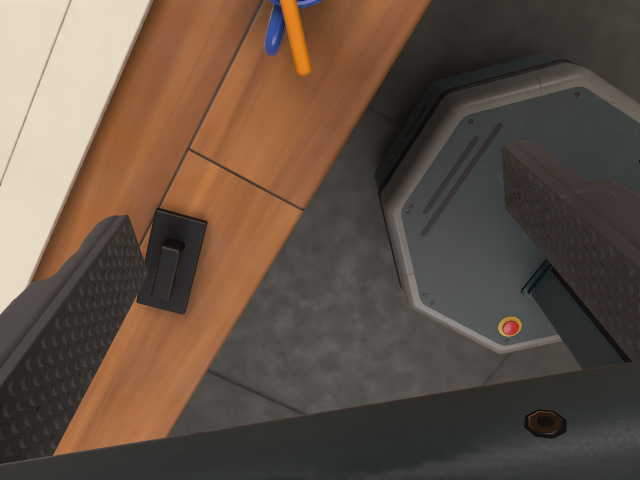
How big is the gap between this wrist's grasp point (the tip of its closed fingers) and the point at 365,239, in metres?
1.219

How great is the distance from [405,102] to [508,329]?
0.525m

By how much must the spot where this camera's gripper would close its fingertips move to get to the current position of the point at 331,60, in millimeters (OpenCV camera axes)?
(10, -129, 253)

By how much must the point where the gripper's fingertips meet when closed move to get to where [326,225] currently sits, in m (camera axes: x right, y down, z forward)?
(0.016, -0.024, 1.199)

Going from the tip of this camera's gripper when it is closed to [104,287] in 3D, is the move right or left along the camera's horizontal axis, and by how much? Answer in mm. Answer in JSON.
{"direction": "left", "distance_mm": 63}

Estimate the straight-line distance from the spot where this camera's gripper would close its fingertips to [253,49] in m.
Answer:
0.289

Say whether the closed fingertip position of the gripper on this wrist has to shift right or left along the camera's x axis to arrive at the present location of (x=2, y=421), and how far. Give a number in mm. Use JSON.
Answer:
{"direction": "left", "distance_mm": 63}

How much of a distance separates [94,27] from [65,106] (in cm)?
6.6

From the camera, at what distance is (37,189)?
490 millimetres

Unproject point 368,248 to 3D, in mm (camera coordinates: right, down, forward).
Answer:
(117, 20, 1432)

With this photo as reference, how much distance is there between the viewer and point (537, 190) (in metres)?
0.170

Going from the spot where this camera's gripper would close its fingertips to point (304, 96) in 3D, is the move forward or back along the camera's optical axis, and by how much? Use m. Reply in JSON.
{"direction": "forward", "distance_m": 0.264}

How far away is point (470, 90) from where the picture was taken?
108.5 cm

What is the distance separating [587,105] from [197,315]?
0.817 m

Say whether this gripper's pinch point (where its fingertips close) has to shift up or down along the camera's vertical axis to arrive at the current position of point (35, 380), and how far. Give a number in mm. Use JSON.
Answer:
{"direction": "down", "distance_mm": 41}

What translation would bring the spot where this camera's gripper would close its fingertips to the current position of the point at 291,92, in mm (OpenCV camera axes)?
(-22, -107, 263)

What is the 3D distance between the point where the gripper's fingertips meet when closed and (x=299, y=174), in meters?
0.294

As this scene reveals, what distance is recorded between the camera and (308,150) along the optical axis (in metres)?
0.490

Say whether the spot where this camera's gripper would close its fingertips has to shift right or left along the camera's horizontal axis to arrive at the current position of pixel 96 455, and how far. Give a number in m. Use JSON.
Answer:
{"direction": "left", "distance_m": 0.029}

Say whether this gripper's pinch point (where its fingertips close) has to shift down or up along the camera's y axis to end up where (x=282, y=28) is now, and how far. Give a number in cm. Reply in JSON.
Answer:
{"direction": "up", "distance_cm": 13.0}
